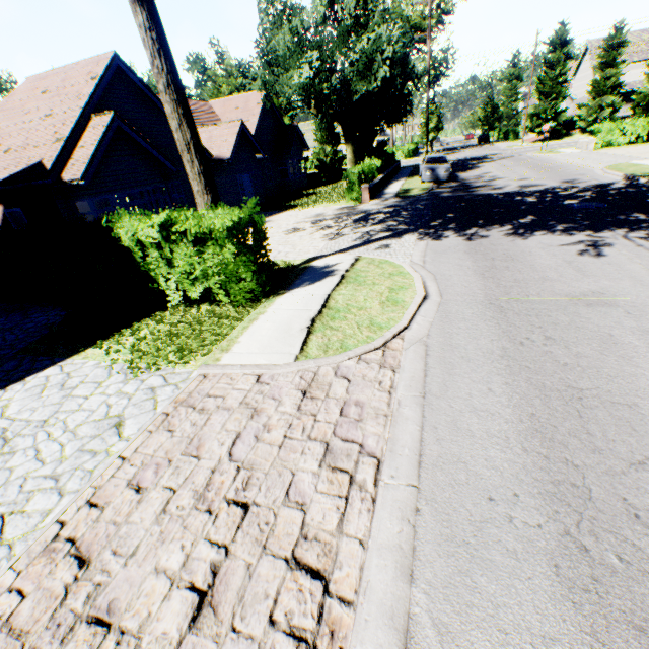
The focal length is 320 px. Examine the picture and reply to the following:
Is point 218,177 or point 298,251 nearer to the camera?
point 298,251

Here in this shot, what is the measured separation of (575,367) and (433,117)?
162 feet

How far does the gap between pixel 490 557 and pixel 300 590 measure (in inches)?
60.7

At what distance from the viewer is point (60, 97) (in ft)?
45.0

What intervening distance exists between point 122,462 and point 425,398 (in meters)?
3.91

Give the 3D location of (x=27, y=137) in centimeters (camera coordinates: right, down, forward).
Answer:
(-1205, -760, 1318)

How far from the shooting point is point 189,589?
2646mm

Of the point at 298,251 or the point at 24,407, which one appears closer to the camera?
the point at 24,407

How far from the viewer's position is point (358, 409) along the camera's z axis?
4234 millimetres

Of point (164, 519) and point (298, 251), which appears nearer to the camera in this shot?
point (164, 519)

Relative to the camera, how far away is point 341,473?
136 inches

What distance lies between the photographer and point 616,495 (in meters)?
2.91

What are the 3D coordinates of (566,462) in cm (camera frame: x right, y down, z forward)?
(242, 138, 324)

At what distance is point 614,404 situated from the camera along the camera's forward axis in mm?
3816

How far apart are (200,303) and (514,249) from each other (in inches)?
333

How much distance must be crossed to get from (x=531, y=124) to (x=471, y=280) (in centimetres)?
4881

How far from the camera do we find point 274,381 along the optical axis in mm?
4957

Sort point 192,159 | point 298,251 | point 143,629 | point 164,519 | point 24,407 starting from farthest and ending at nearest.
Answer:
point 298,251
point 192,159
point 24,407
point 164,519
point 143,629

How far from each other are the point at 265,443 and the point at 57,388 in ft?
14.3

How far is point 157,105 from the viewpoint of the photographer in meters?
16.2

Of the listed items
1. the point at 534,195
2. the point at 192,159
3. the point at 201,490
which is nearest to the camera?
the point at 201,490

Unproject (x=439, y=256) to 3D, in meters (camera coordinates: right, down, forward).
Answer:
(3.24, -1.92, 9.12)

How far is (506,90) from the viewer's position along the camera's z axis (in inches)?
2586
